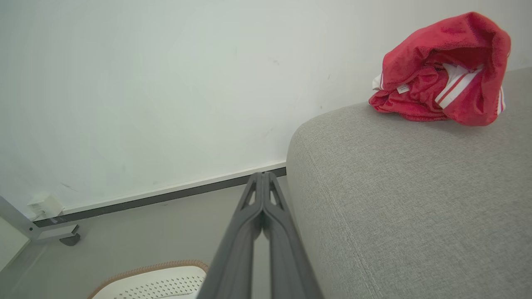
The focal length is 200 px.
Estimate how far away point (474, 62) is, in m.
0.23
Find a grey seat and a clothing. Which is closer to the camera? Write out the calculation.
Grey seat: at (395, 187), depth ~ 23.4 cm
Clothing: at (440, 78), depth ~ 26.3 cm
Comparison: 23.4 < 26.3
Closer to the camera: grey seat
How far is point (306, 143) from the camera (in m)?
0.40
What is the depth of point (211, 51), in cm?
56.9
